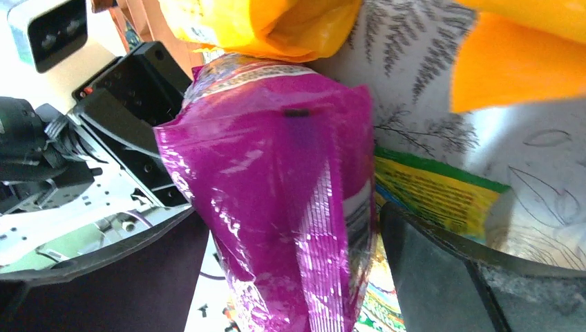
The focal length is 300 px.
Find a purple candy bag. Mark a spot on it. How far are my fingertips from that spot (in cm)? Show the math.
Where the fingertips would meet: pixel (294, 206), depth ≈ 14.9 cm
Purple candy bag: pixel (265, 143), depth ≈ 9.3 cm
Ahead = object depth - fingertip depth = 9.3 - 14.9 = -5.6 cm
Right of the fingertips ≈ -0.9 cm
Down from the fingertips ≈ -2.6 cm
Total distance = sqrt(ahead^2 + right^2 + down^2) = sqrt((-5.6)^2 + (-0.9)^2 + (-2.6)^2) = 6.2 cm
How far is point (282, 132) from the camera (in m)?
0.091
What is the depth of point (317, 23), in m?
0.134
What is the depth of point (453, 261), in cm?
7.8
